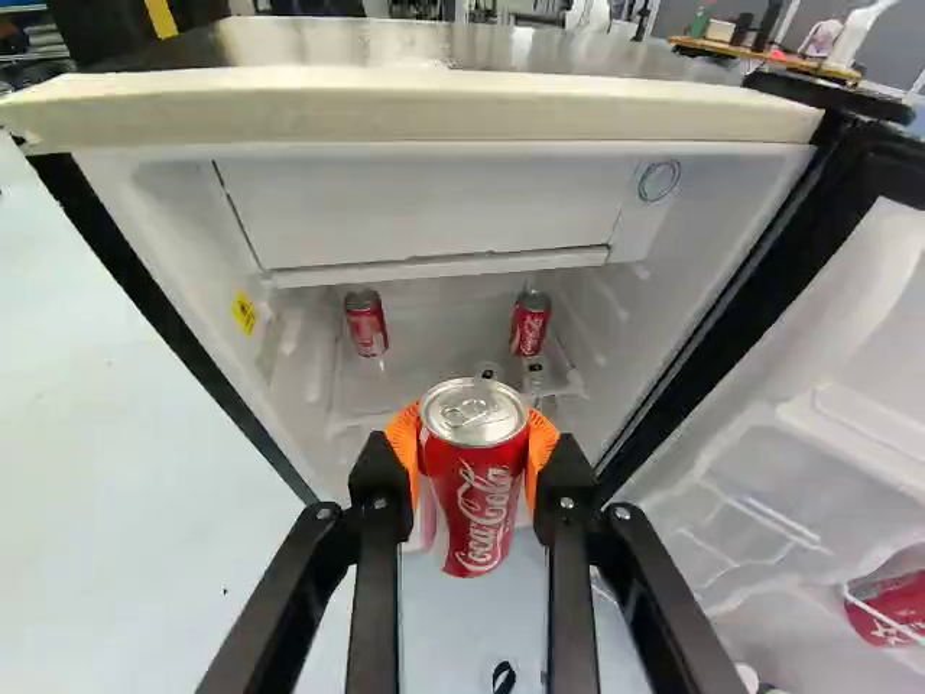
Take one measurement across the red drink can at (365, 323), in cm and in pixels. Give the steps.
True size ~ 10.8 cm
Edges: (359, 291), (373, 356)
Size in the image = sqrt((373 - 359)**2 + (356 - 291)**2) = 66 px
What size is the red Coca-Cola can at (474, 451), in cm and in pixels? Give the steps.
True size ~ 10.8 cm
Edges: (472, 377), (479, 574)
Size in the image = sqrt((479 - 472)**2 + (574 - 377)**2) = 197 px
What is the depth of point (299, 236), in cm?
27.9
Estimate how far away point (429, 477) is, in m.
0.163
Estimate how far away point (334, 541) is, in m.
0.116
